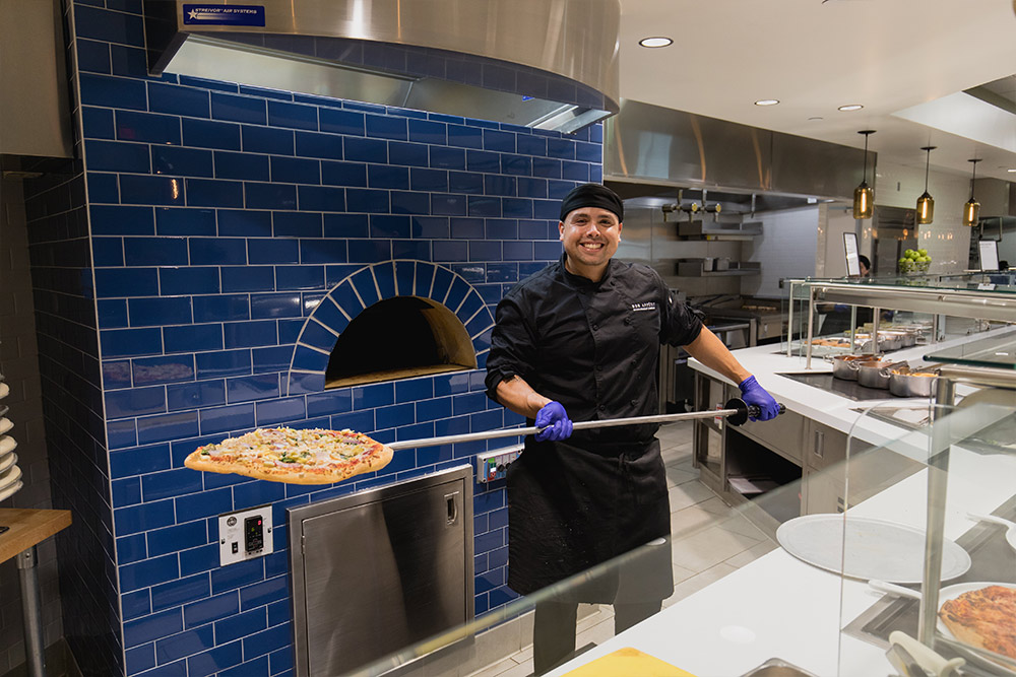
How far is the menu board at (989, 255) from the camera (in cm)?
724.6
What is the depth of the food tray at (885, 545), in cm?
109.5
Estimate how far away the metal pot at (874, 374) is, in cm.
357.6
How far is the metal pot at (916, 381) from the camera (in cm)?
337.7
